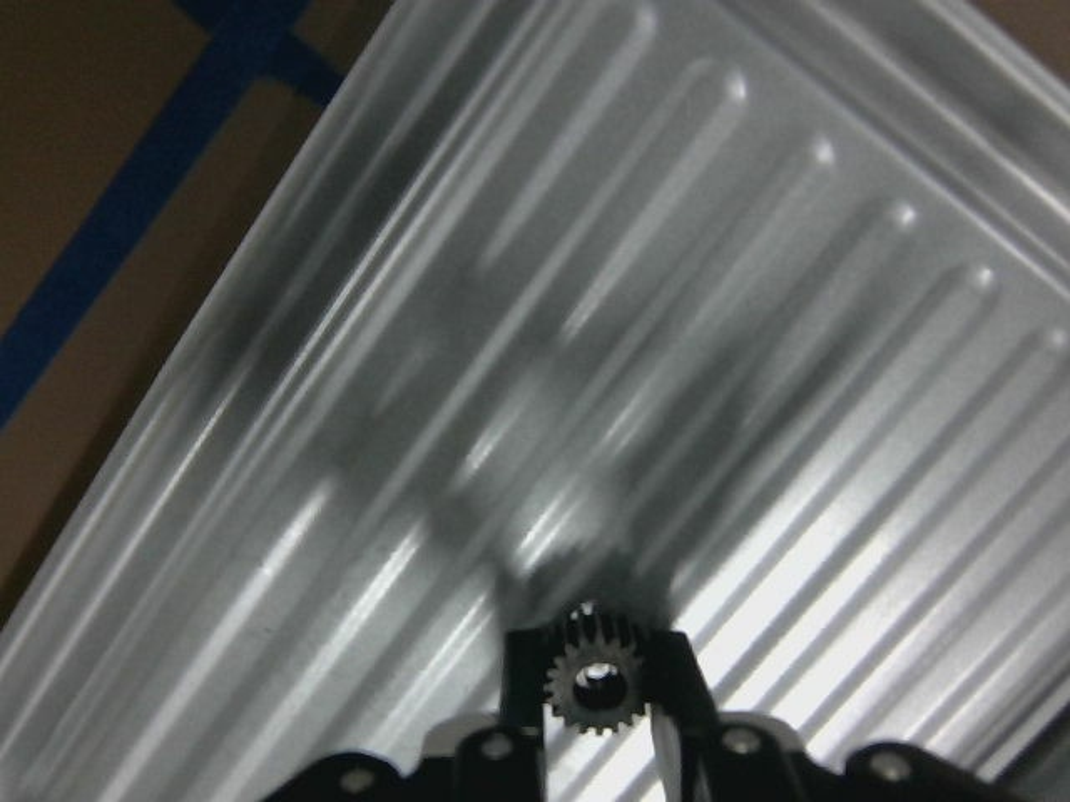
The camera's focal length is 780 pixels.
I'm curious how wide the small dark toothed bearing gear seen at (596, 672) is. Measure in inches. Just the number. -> 0.7
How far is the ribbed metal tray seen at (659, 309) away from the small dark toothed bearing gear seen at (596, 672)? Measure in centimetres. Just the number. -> 7.0
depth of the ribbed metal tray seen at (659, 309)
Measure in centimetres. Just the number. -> 14.5
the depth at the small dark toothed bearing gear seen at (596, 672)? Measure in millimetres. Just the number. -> 149
